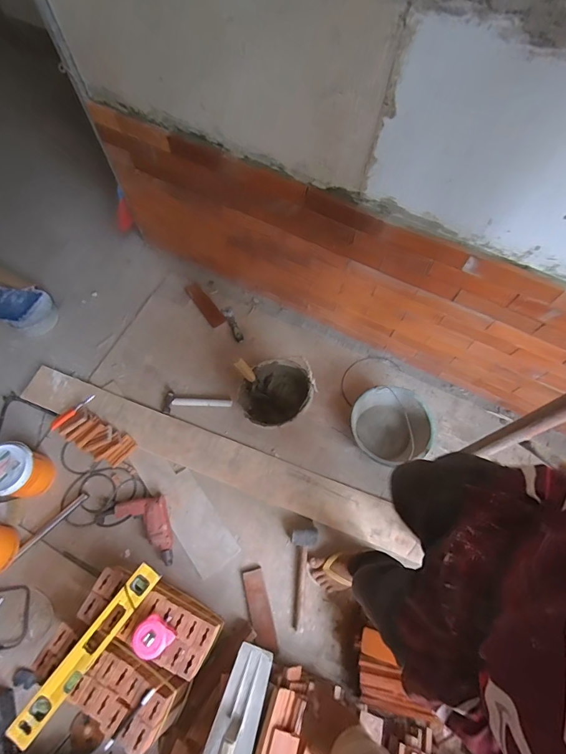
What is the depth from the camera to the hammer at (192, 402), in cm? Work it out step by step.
Opposite edges: (162, 402), (232, 402)
Physical span parallel to the image plane ≈ 26.2 cm
Apparent span = 232 - 162 = 70 px
Focal length ≈ 380 px
Depth = focal length * physical span / apparent span = 380 * 26.2 / 70 = 142.2 cm
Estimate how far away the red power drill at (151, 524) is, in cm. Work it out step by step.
Opposite edges: (163, 495), (164, 563)
Physical span parallel to the image plane ≈ 22.2 cm
Apparent span = sqrt((164 - 163)^2 + (563 - 495)^2) = 68 px
Depth = focal length * physical span / apparent span = 380 * 22.2 / 68 = 124.1 cm
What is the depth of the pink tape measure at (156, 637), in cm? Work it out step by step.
Opposite edges: (171, 616), (134, 654)
Physical span parallel to the image plane ≈ 12.9 cm
Apparent span = sqrt((171 - 134)^2 + (654 - 616)^2) = 53 px
Depth = focal length * physical span / apparent span = 380 * 12.9 / 53 = 92.5 cm
